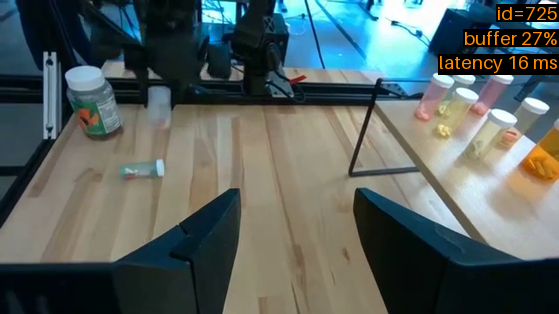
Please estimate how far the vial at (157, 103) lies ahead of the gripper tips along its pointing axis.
32.7 cm
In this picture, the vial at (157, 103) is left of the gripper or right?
Left
